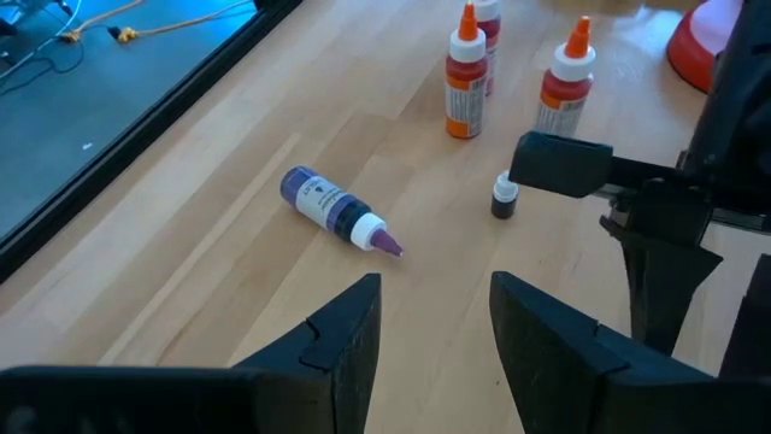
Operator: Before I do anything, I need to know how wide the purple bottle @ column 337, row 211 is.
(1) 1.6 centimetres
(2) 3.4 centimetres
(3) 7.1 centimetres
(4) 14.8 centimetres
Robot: 2
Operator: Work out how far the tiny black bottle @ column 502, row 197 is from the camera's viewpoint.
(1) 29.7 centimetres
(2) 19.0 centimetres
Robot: 1
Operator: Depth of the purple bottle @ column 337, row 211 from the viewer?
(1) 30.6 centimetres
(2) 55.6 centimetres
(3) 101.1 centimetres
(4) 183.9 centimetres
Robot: 1
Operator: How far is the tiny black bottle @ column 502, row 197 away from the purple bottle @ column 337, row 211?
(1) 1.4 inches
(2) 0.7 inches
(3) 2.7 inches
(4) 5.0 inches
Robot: 4
